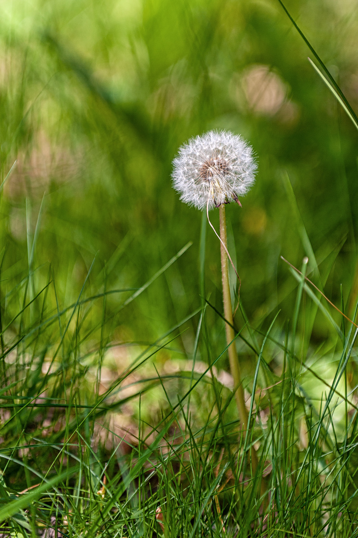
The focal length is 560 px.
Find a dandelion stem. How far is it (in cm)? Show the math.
Location: (231, 336)
Endpoints: (218, 208), (253, 471)
Span in pixels = √((253 − 218)² + (471 − 208)²) = 265 px
Real span ≈ 12.3 cm
Distance from the camera = focal length × real span ÷ span in pixels = 560 × 12.3 ÷ 265 = 26.0 cm
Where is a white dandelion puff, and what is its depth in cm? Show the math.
Location: (213, 169)
Endpoints: (175, 188), (252, 150)
Span in pixels = √((252 − 175)² + (188 − 150)²) = 86 px
Real span ≈ 4.1 cm
Distance from the camera = focal length × real span ÷ span in pixels = 560 × 4.1 ÷ 86 = 26.7 cm
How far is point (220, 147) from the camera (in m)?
0.270
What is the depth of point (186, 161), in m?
0.275
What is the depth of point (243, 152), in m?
0.271
